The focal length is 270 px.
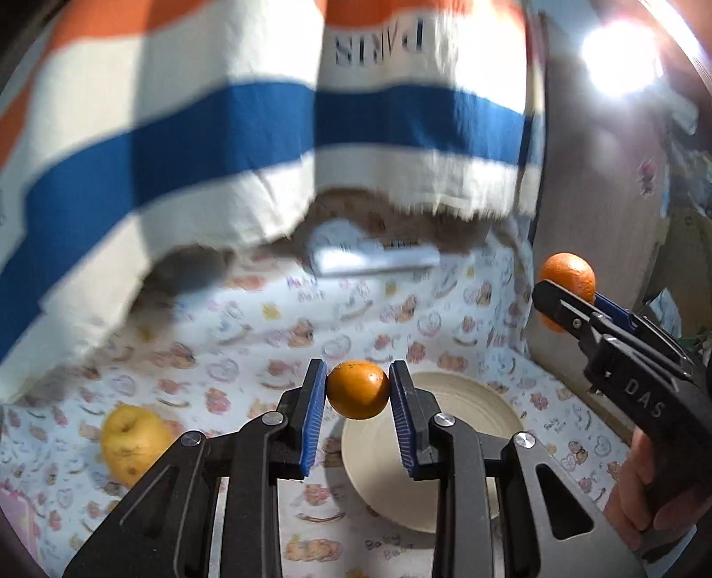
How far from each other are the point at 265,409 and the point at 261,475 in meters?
0.268

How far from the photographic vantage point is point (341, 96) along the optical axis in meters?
0.225

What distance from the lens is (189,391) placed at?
0.260 meters

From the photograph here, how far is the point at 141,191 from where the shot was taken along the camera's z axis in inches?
5.58

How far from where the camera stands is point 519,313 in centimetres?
40.6

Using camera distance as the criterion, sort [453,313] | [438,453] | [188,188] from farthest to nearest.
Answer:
[453,313]
[188,188]
[438,453]

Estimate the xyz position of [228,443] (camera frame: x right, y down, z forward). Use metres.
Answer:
(-0.038, 0.044, 0.067)

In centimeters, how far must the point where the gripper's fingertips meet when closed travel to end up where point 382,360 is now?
23.5

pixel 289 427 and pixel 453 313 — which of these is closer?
pixel 289 427

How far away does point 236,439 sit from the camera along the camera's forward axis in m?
0.064

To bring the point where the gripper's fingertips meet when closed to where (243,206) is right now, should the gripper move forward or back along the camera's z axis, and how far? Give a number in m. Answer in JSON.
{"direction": "forward", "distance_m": 0.028}

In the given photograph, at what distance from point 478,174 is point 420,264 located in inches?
4.72

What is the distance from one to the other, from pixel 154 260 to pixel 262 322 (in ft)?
0.406

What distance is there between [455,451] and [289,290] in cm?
22.6

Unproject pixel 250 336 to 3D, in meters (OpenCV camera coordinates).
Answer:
(-0.106, 0.040, 0.262)

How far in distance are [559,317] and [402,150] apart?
17.8 cm

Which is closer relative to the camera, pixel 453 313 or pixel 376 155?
pixel 376 155

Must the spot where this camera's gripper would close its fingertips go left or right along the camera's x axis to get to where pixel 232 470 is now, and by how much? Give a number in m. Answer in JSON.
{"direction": "left", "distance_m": 0.030}

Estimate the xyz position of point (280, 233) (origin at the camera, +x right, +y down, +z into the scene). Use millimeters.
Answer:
(-53, -45, 187)

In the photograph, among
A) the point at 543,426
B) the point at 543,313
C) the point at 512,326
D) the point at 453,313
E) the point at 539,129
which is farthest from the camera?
the point at 512,326

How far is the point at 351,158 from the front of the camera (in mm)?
265

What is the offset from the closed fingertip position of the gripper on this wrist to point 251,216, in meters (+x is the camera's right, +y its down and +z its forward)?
(-0.067, -0.087, 0.033)

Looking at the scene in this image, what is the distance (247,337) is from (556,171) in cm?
46.2

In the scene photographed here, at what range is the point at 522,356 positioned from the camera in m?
0.373

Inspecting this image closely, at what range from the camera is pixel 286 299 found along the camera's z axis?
0.861ft

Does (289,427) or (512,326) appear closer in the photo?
(289,427)

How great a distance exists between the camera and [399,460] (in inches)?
9.06
